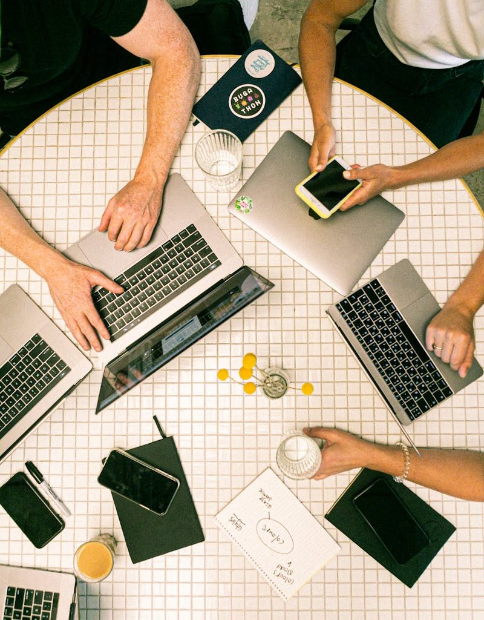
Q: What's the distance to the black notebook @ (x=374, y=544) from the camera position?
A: 119.4 cm
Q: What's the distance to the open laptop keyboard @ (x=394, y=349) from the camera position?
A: 121.2 cm
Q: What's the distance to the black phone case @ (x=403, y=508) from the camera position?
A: 119.0 cm
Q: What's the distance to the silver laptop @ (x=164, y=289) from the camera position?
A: 122.2 cm
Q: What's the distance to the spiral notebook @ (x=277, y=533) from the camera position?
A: 120.1 cm
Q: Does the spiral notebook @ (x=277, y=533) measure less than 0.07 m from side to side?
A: no
